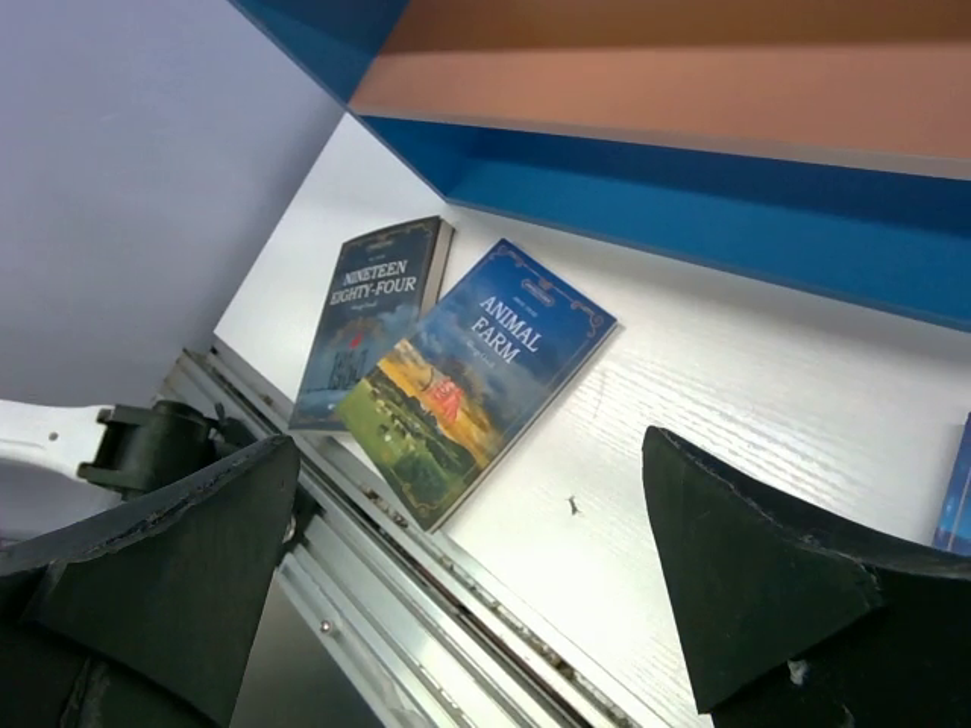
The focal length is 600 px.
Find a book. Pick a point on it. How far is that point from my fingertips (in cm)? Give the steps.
Where the fingertips would meet: pixel (467, 445), depth ≈ 14.9 cm
Book: pixel (446, 402), depth ≈ 46.9 cm
Ahead = object depth - fingertip depth = 46.9 - 14.9 = 32.0 cm
Right of the fingertips ≈ -2.7 cm
Down from the fingertips ≈ 0.8 cm
Distance = sqrt(ahead^2 + right^2 + down^2) = sqrt(32.0^2 + (-2.7)^2 + 0.8^2) = 32.1 cm
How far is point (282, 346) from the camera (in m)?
0.654
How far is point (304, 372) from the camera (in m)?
0.593
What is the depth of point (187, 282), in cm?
76.0
